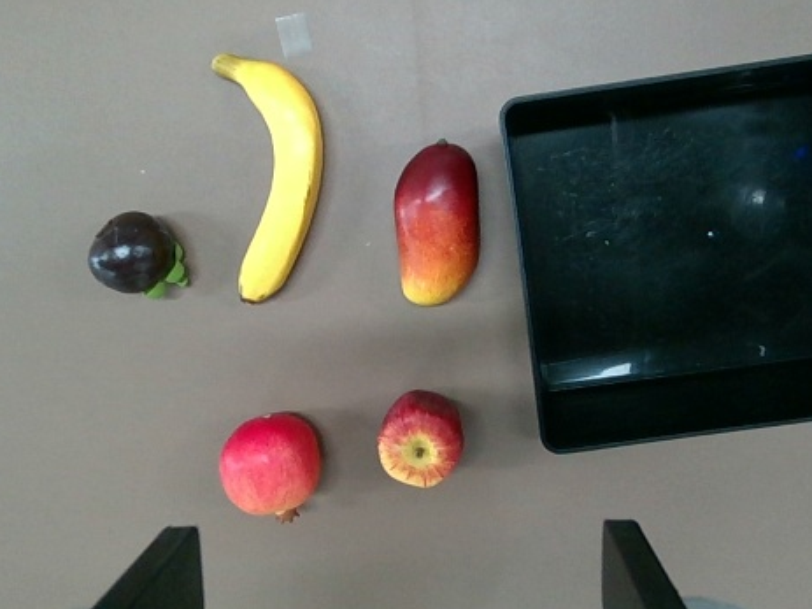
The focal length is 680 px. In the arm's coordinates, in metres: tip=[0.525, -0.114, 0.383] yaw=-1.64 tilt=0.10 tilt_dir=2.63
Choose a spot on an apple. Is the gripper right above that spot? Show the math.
Apple: pixel (421, 427)
Spot straight below the gripper: (455, 282)
Gap right in the picture ≈ -0.027 m
Gap up in the picture ≈ -0.107 m
Picture right, in the arm's axes = (cos(yaw), sin(yaw)) = (cos(-1.64), sin(-1.64)) = (-0.069, -0.998)
Picture up, in the arm's axes = (-sin(yaw), cos(yaw)) = (0.998, -0.069)
Move = gap right · picture right + gap up · picture up = -0.027 · (-0.069, -0.998) + (-0.107) · (0.998, -0.069) = (-0.105, 0.034) m
Goal = tip + move = (0.525, -0.114) + (-0.105, 0.034) = (0.420, -0.080) m
Length of the move = √((-0.105)² + 0.034²) = 0.110 m
Lined up (within 0.02 m)? 0.110 ≥ 0.02, so no
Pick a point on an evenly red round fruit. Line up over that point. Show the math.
Evenly red round fruit: pixel (270, 465)
Spot straight below the gripper: (455, 282)
Gap right in the picture ≈ -0.143 m
Gap up in the picture ≈ -0.137 m
Picture right, in the arm's axes = (cos(yaw), sin(yaw)) = (cos(-1.64), sin(-1.64)) = (-0.069, -0.998)
Picture up, in the arm's axes = (-sin(yaw), cos(yaw)) = (0.998, -0.069)
Move = gap right · picture right + gap up · picture up = -0.143 · (-0.069, -0.998) + (-0.137) · (0.998, -0.069) = (-0.127, 0.152) m
Goal = tip + move = (0.525, -0.114) + (-0.127, 0.152) = (0.398, 0.038) m
Length of the move = √((-0.127)² + 0.152²) = 0.198 m
Lined up already (within 0.02 m)? 0.198 ≥ 0.02, so no
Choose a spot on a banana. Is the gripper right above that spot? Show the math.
Banana: pixel (281, 99)
Spot straight below the gripper: (455, 282)
Gap right in the picture ≈ -0.127 m
Gap up in the picture ≈ 0.137 m
Picture right, in the arm's axes = (cos(yaw), sin(yaw)) = (cos(-1.64), sin(-1.64)) = (-0.069, -0.998)
Picture up, in the arm's axes = (-sin(yaw), cos(yaw)) = (0.998, -0.069)
Move = gap right · picture right + gap up · picture up = -0.127 · (-0.069, -0.998) + 0.137 · (0.998, -0.069) = (0.145, 0.117) m
Goal = tip + move = (0.525, -0.114) + (0.145, 0.117) = (0.670, 0.003) m
Length of the move = √(0.145² + 0.117²) = 0.186 m
Lined up (within 0.02 m)? 0.186 ≥ 0.02, so no
